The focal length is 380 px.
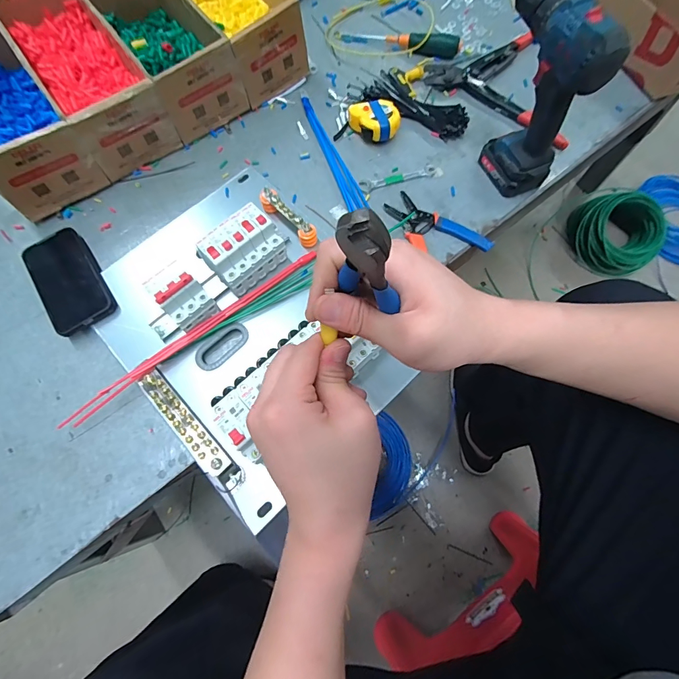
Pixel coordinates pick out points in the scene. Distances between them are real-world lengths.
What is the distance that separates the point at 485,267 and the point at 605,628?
2.914 ft

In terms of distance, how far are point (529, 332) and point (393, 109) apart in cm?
51.7

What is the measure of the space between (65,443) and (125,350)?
0.433 ft

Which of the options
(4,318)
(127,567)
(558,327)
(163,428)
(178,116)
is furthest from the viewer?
(127,567)

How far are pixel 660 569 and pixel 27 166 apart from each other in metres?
0.870

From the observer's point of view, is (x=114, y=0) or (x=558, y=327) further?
(x=114, y=0)

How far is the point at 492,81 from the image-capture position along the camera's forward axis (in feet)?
2.324

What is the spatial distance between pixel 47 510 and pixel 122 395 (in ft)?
0.494

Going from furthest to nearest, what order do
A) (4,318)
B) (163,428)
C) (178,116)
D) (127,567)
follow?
(127,567) > (178,116) > (4,318) > (163,428)

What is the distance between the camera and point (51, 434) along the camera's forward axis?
476mm

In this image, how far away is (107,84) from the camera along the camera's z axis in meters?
0.612

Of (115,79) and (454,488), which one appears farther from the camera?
(454,488)

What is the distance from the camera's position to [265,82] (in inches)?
25.27

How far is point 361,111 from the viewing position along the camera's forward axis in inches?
24.09

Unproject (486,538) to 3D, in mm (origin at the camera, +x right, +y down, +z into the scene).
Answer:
(320, 432, 824)

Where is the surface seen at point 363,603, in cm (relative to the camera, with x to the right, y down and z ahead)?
(5.0, 55.0, 79.0)

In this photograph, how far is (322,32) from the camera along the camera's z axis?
73.5 cm

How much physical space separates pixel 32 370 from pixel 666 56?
1.086 m

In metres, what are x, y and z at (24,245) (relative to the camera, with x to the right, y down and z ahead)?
(-0.490, -0.146, 0.588)

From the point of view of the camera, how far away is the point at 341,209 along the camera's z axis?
1.928 ft

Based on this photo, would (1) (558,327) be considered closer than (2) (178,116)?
Yes

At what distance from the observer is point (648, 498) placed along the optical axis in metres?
0.355

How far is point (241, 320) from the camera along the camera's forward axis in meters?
0.510
